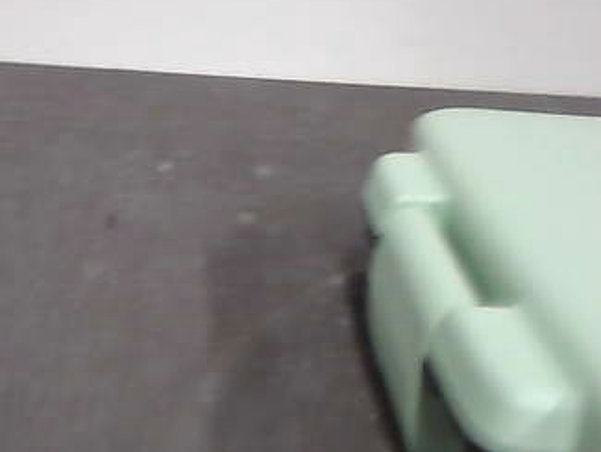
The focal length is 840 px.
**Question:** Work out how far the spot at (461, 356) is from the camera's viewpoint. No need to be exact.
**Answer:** From where the picture was taken, the spot at (461, 356) is about 25 cm away.

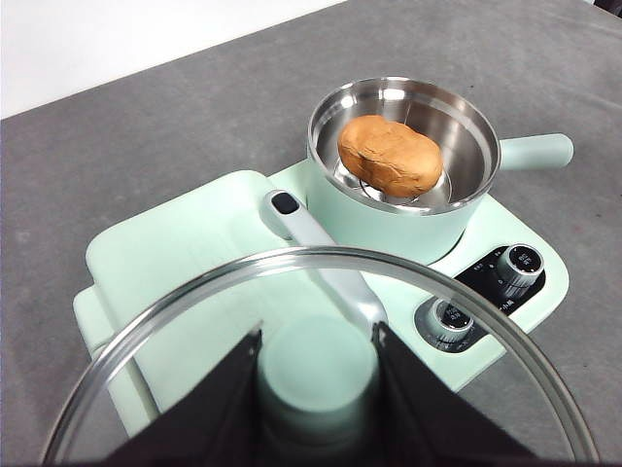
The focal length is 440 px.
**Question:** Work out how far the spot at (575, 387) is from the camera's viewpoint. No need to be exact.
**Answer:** From where the picture was taken, the spot at (575, 387) is about 39 cm away.

